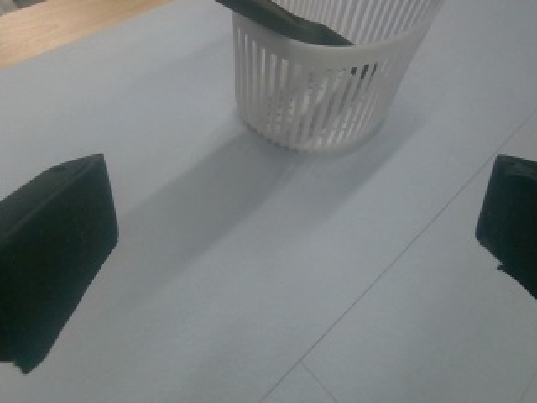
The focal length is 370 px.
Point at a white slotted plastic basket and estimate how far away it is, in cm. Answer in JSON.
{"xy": [316, 89], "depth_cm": 19.9}
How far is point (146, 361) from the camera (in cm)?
18.3
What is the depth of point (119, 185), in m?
0.233
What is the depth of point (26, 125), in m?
0.251
